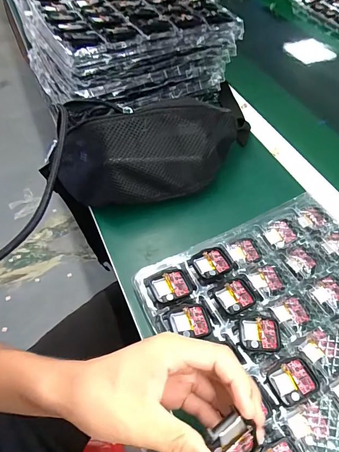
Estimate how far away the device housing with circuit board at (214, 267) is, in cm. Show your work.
Opposite edges: (196, 273), (228, 256)
Real size: about 4.2 cm
Apparent size = sqrt((228 - 196)^2 + (273 - 256)^2) = 36 px
Focal length: about 320 px
Depth = focal length * real size / apparent size = 320 * 4.2 / 36 = 37.3 cm
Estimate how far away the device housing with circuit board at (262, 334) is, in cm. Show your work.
Opposite edges: (239, 335), (279, 335)
Real size: about 4.1 cm
Apparent size = 279 - 239 = 40 px
Depth = focal length * real size / apparent size = 320 * 4.1 / 40 = 32.8 cm
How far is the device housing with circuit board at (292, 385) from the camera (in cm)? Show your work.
Opposite edges: (280, 363), (304, 399)
Real size: about 4.1 cm
Apparent size = sqrt((304 - 280)^2 + (399 - 363)^2) = 43 px
Depth = focal length * real size / apparent size = 320 * 4.1 / 43 = 30.5 cm
